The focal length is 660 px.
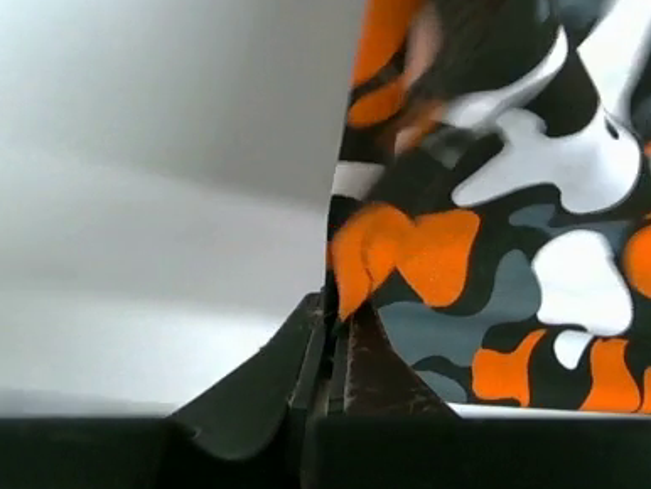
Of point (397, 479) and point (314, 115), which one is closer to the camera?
point (397, 479)

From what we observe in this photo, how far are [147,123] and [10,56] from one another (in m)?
0.07

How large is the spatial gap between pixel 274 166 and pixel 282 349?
0.850 feet

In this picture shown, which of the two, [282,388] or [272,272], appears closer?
[282,388]

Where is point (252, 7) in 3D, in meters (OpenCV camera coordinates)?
(-0.036, -0.116, 0.323)

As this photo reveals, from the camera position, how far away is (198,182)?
1.146ft

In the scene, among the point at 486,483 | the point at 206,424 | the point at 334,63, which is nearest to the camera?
the point at 486,483

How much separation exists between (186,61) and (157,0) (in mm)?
30

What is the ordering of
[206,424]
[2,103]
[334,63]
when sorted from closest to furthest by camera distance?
1. [206,424]
2. [2,103]
3. [334,63]

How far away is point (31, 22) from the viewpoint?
296 millimetres

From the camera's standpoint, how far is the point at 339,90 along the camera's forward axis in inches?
13.96

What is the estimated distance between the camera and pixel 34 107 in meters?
0.31

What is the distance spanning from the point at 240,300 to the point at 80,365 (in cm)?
9.2

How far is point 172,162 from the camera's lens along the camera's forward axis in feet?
1.12

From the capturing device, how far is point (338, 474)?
0.120ft

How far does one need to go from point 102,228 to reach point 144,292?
43mm

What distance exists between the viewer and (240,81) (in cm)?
33.6

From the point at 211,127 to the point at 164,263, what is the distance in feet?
0.26

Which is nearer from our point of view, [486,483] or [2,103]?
[486,483]

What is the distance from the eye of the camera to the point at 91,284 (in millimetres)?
352

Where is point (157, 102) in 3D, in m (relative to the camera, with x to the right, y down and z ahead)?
(-0.082, -0.070, 0.327)

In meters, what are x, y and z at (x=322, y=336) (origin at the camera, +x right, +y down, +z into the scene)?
(0.000, 0.016, 0.114)

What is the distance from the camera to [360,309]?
5.13 inches
